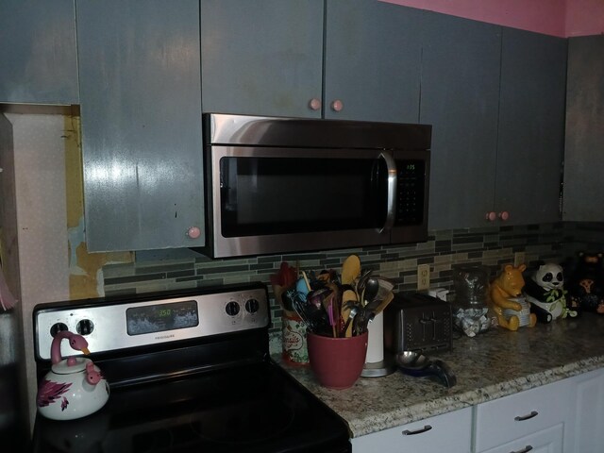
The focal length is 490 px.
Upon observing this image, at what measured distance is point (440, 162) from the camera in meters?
1.64

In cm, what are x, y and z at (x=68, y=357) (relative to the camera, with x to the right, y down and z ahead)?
(-62, 35, 131)

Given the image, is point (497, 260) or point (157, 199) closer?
point (157, 199)

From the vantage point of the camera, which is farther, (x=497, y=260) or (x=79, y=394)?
(x=497, y=260)

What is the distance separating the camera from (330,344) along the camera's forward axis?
4.44 feet

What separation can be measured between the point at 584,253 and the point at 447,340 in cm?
94

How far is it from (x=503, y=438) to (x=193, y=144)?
4.11 ft

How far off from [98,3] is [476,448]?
1.55m

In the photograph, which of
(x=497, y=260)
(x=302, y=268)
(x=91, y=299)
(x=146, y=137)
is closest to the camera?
(x=146, y=137)

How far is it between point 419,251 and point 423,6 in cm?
92

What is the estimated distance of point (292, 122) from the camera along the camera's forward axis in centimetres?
133

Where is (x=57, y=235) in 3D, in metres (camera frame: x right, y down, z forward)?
(-0.71, 0.03, 1.42)

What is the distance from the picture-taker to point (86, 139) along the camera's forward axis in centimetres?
116

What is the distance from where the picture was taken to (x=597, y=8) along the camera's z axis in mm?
1935

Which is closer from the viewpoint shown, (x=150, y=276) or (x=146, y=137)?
(x=146, y=137)

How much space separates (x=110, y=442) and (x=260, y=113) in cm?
90

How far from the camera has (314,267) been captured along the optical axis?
1774mm

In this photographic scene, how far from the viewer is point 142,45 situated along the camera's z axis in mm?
1188

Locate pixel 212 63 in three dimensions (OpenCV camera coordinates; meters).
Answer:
(-0.23, -0.42, 1.26)

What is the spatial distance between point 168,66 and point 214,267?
661 millimetres

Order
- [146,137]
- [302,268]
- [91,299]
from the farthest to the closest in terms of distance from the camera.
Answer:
[302,268], [91,299], [146,137]

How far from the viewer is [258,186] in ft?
4.30

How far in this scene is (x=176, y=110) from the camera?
4.06 ft
